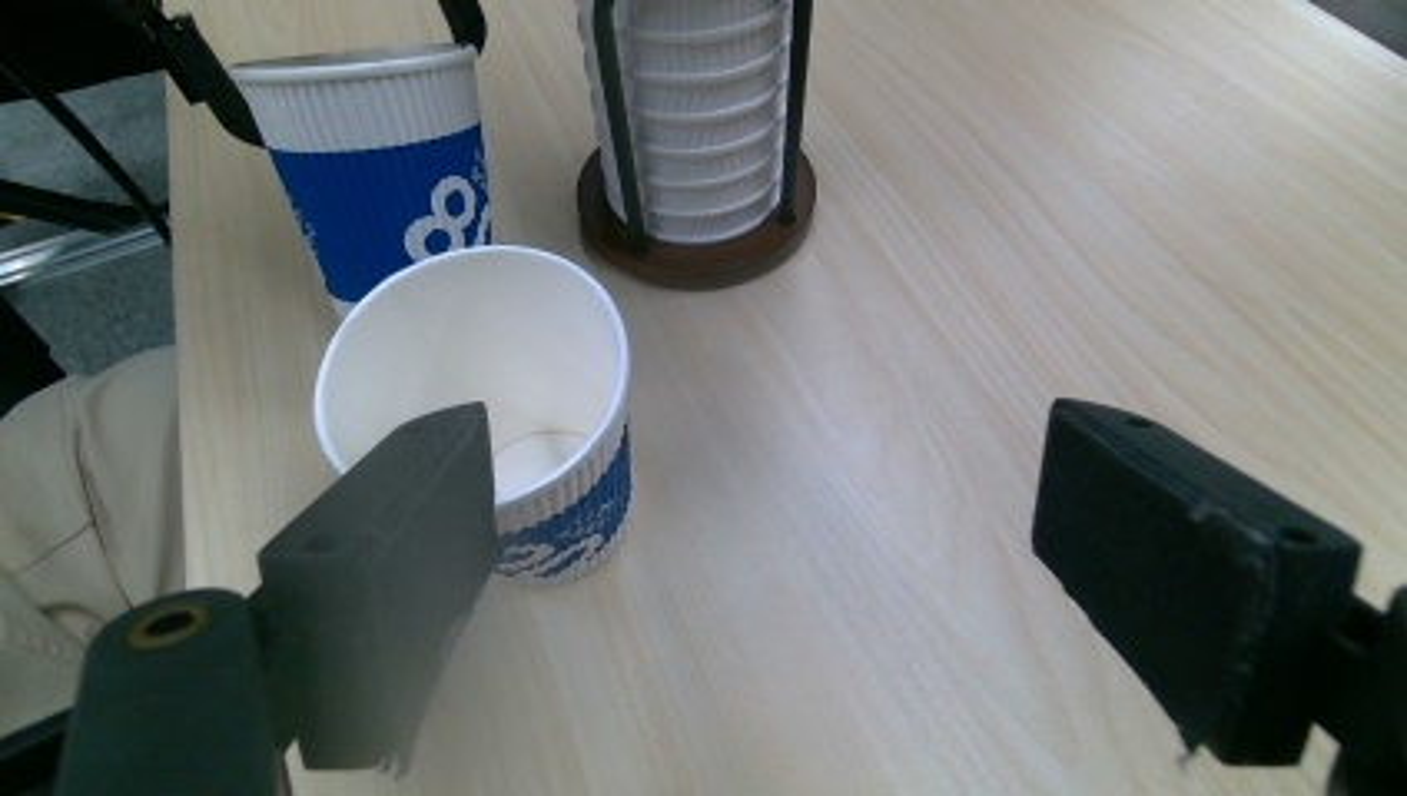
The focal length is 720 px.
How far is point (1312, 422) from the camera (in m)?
0.261
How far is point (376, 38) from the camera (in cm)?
41.7
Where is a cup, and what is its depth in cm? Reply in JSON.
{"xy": [363, 114], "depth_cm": 21.3}
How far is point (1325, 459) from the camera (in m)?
0.253
